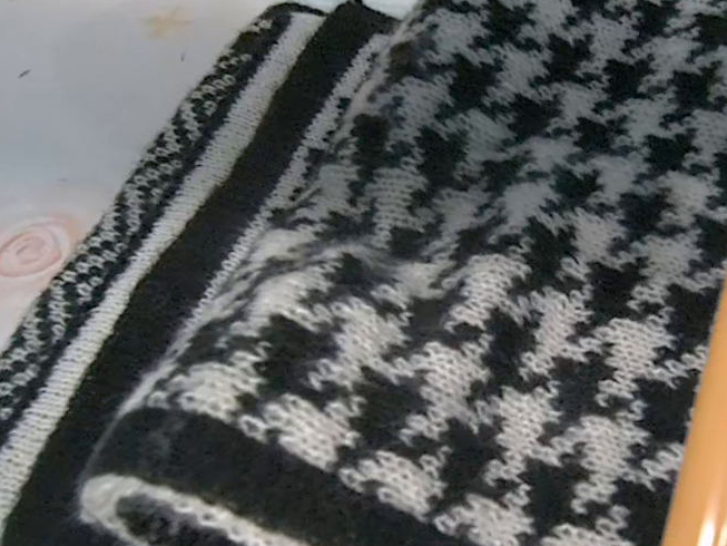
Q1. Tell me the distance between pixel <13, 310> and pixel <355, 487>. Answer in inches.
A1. About 7.2 inches

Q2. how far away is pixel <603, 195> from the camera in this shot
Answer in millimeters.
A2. About 217 millimeters

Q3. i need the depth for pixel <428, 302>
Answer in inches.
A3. About 7.6 inches

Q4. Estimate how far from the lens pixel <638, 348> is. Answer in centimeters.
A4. About 18.5 centimeters

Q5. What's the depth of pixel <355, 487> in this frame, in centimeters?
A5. About 16.5 centimeters

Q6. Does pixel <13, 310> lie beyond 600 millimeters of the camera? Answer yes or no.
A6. No

